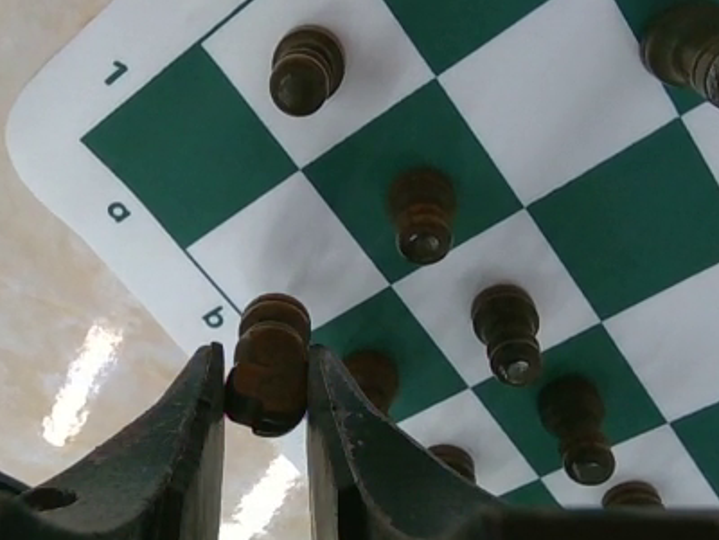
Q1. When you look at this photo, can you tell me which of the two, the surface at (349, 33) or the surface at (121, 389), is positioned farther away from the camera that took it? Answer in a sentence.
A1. Between the surface at (121, 389) and the surface at (349, 33), the one that lies farther from the camera is the surface at (121, 389).

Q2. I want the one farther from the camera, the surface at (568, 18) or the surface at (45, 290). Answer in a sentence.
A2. For the surface at (568, 18) versus the surface at (45, 290), the deeper object is the surface at (45, 290).

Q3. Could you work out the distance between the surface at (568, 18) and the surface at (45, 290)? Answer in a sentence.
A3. From the surface at (568, 18) to the surface at (45, 290) it is 145mm.

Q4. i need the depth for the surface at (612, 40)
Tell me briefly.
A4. The surface at (612, 40) is at a depth of 150mm.

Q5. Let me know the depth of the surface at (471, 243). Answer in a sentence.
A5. Along the camera's viewing axis, the surface at (471, 243) is 172mm out.

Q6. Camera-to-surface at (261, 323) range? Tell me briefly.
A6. The surface at (261, 323) lies at roughly 153mm from the camera.

